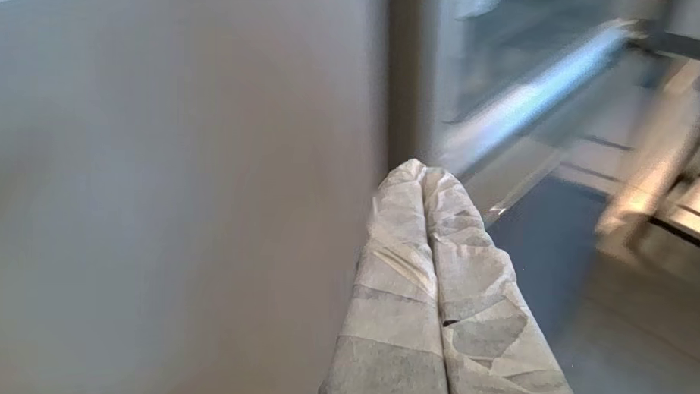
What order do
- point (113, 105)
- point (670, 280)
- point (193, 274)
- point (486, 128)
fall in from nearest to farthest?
point (113, 105)
point (193, 274)
point (486, 128)
point (670, 280)

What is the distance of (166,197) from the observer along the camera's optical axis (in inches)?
11.38

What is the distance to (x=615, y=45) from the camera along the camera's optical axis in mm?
692

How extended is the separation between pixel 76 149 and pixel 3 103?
0.119 feet

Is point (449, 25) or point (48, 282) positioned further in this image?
point (449, 25)

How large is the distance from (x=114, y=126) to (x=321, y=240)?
20.4 centimetres

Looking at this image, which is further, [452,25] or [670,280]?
[670,280]

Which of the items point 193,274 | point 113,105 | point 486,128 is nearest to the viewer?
point 113,105

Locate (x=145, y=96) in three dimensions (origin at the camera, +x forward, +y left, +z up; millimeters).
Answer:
(251, 100, 50)

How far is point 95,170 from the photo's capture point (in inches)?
9.92

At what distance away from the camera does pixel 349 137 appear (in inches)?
14.91

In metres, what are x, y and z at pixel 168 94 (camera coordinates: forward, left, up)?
(0.259, 0.092, 0.052)

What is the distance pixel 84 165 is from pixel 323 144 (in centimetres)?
16.1

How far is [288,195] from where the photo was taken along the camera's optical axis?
362mm

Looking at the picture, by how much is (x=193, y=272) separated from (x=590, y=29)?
598 mm

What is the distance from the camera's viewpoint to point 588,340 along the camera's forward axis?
49.22 inches

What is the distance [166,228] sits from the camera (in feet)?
0.985

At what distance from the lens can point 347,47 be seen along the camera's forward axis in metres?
0.333

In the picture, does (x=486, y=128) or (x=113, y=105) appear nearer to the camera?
(x=113, y=105)

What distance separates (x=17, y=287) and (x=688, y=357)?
146.0 centimetres

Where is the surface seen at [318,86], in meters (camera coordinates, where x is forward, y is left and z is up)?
(0.331, 0.020, 0.073)

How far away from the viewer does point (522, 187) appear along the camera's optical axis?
525mm

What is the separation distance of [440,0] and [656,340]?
1258 millimetres
